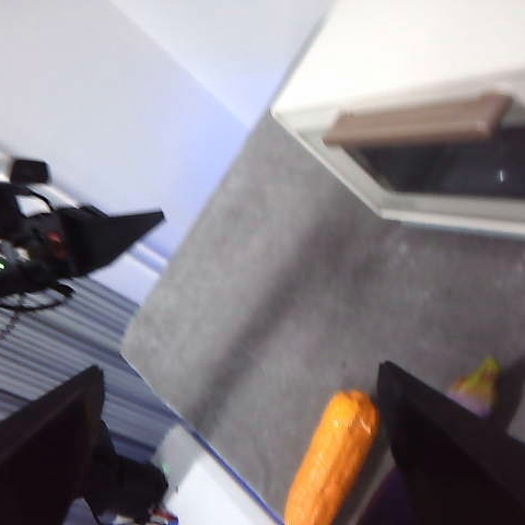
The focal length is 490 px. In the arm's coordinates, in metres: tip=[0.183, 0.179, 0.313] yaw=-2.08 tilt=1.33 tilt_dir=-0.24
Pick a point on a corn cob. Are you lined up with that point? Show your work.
Corn cob: at (330, 471)
Where the gripper would land, going straight down: right of the picture
Error right in the picture: about -0.155 m
Error up in the picture: about 0.111 m
Picture right, in the arm's axes = (cos(yaw), sin(yaw)) = (cos(-2.08), sin(-2.08)) = (-0.487, -0.873)
Picture up, in the arm's axes = (-sin(yaw), cos(yaw)) = (0.873, -0.487)
Move = error right * picture right + error up * picture up = -0.155 * (-0.487, -0.873) + 0.111 * (0.873, -0.487) = (0.172, 0.081) m
New position = tip + move = (0.183, 0.179) + (0.172, 0.081) = (0.355, 0.260) m
Distance to move = sqrt(0.172^2 + 0.081^2) = 0.190 m
Lined up (within 0.02 m)? 0.190 >= 0.02, so no
